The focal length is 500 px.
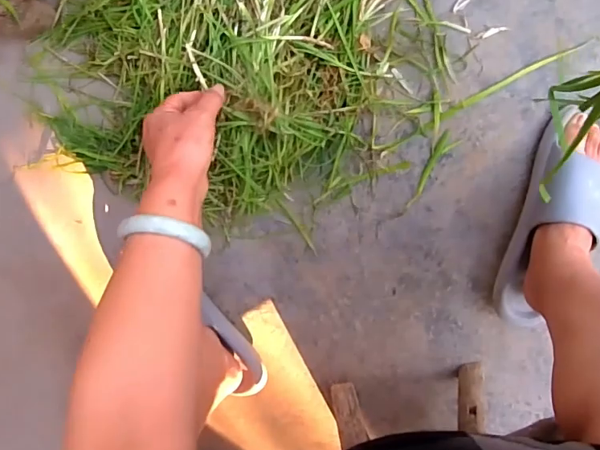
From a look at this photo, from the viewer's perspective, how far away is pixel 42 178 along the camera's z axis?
0.620 metres

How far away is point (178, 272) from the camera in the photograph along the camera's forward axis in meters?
0.342

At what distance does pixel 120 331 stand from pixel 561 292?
1.212ft

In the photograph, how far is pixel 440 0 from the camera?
0.461 metres

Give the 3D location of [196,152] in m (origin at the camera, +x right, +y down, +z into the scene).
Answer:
(-0.086, -0.061, 0.406)

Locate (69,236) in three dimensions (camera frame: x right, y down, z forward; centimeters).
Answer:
(-32.8, 1.7, 65.2)

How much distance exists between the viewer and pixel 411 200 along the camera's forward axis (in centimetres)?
56.2

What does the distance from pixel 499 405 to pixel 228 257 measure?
0.448 metres

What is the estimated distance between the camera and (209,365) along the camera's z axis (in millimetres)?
579

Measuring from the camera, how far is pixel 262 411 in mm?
718

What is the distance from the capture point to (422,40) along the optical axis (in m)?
0.482

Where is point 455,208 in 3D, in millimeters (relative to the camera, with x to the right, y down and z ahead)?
(183, -19, 559)

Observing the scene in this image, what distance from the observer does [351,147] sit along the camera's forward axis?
54.1cm

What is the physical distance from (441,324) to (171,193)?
40.6 centimetres

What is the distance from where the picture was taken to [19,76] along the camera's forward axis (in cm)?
56.1

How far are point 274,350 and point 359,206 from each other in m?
0.241
